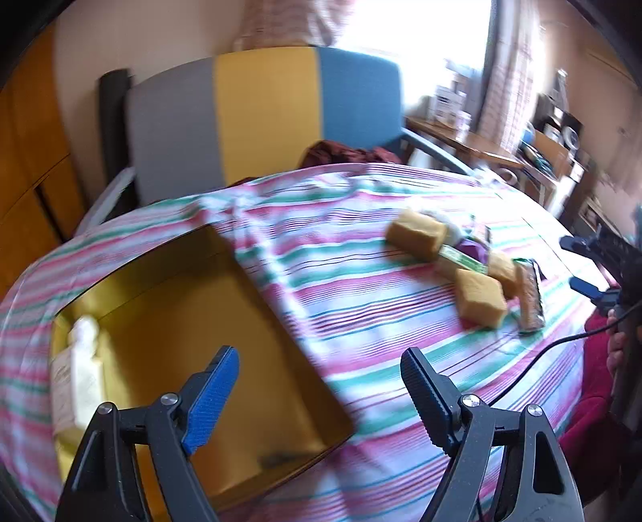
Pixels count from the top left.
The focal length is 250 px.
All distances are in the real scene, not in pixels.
So how far is the spot at [433, 251] from the spot at [194, 166]?

Approximately 865 millimeters.

So how far is the spot at [136, 341] from the spot at [316, 416]?

Approximately 222 millimeters.

So how far is the spot at [452, 349] from the spot at [468, 376]?

Approximately 36 millimeters.

distance camera the spot at [452, 349]

Roughly 234 millimeters.

Given the spot at [433, 251] and the spot at [468, 376], return the one farther from the camera.

The more distant is the spot at [433, 251].

